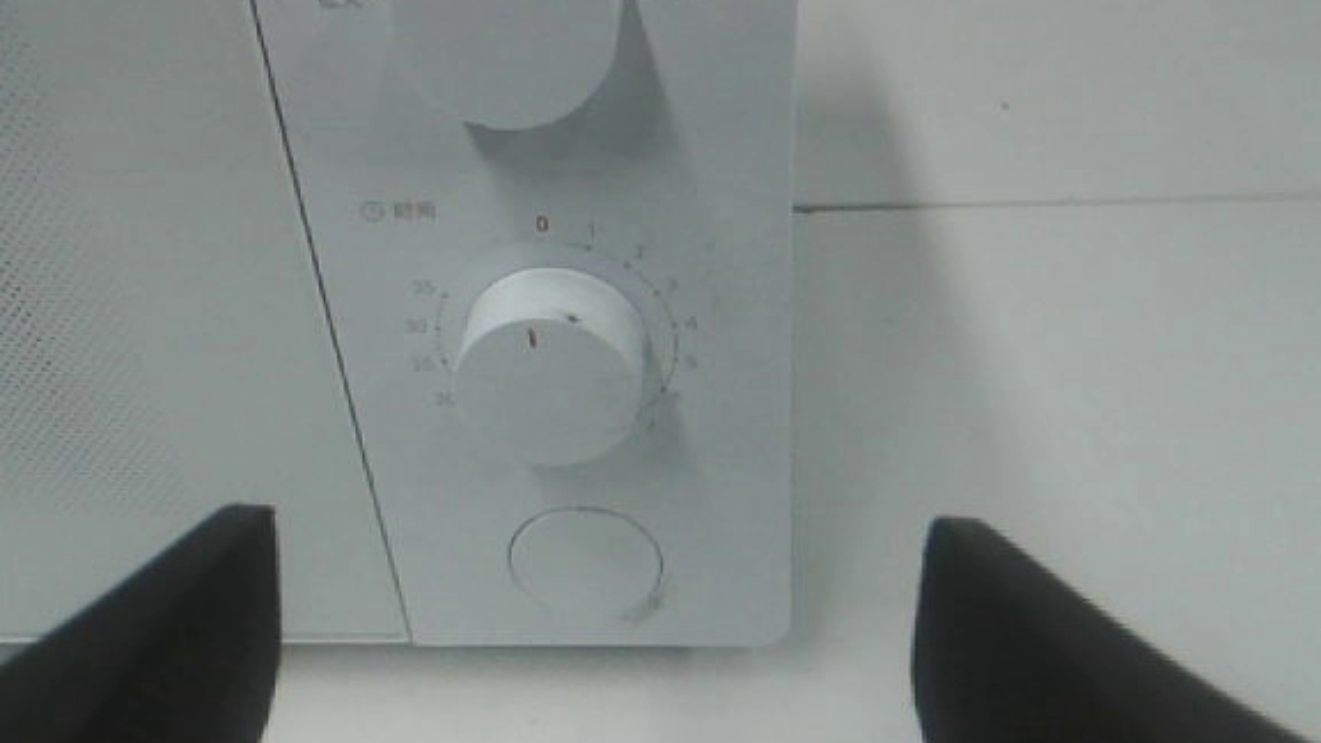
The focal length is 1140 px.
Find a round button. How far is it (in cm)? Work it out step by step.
Position in the image: (588, 562)
Edges: (512, 547), (659, 577)
Size in the image = sqrt((659 - 512)^2 + (577 - 547)^2) = 150 px
Actual size: about 3.4 cm
Distance from the camera = focal length * actual size / size in the image = 1140 * 3.4 / 150 = 25.8 cm
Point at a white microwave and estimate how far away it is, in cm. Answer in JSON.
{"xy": [333, 141], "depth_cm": 21.0}
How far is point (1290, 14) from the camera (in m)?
0.622
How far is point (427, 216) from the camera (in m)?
0.217
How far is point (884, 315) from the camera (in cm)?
41.8
